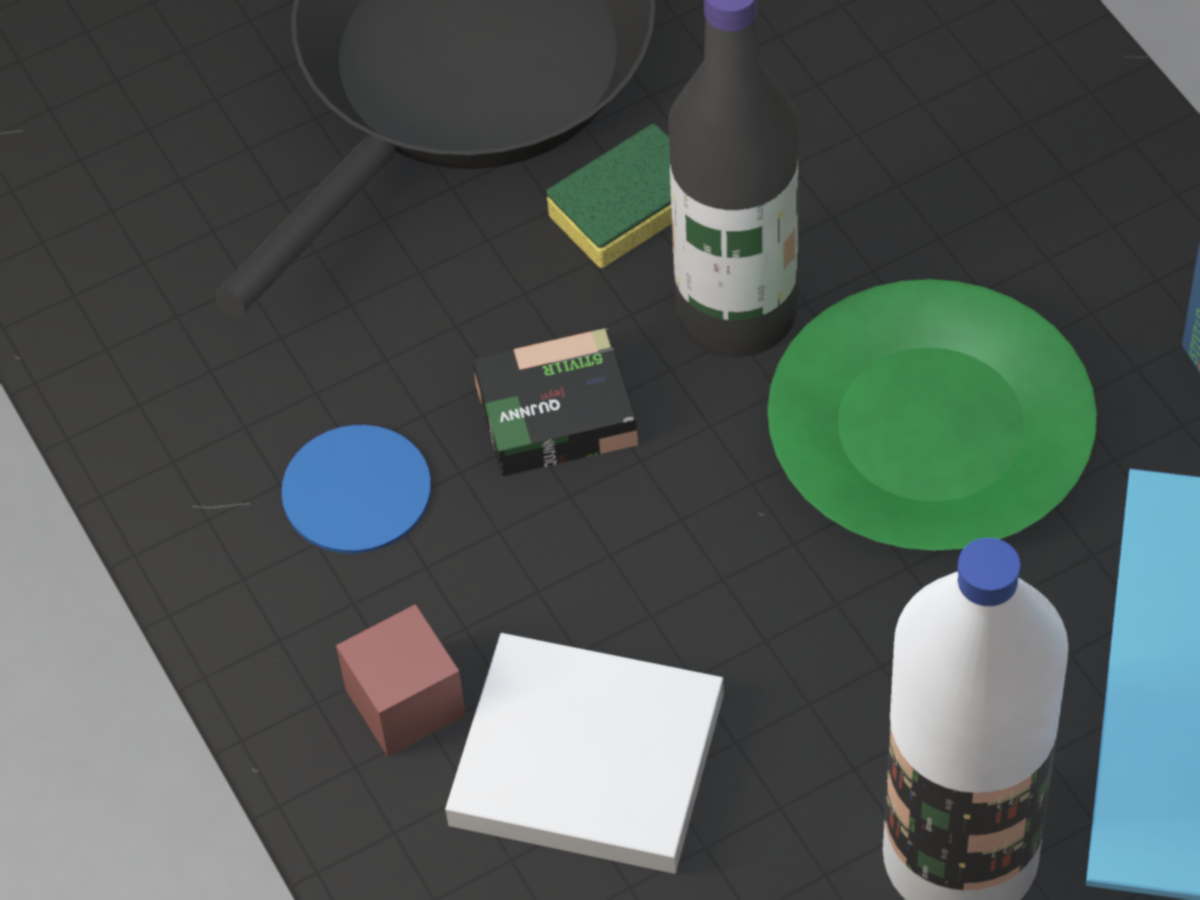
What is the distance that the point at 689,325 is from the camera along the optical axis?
2098 mm

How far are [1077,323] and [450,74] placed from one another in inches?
17.81

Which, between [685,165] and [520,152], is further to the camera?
[520,152]

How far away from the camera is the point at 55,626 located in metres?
2.920

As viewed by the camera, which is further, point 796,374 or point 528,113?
point 528,113

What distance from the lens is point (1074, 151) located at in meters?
2.180

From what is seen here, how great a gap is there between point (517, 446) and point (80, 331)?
30.6 centimetres

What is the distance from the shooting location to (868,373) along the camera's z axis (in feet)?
6.843

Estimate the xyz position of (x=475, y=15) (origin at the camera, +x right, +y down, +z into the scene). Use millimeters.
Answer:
(-84, -292, 2262)

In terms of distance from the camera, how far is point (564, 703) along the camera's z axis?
1.945 m

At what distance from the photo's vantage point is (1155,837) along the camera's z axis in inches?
70.21

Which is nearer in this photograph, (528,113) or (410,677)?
(410,677)

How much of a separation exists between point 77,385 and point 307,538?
0.193 m

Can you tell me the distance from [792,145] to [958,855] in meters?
0.431

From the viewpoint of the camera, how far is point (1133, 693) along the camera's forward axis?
1.832 m

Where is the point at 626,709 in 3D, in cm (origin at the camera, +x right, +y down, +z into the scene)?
(1.5, 15.0, 194.1)

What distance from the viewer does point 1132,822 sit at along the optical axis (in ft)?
5.869
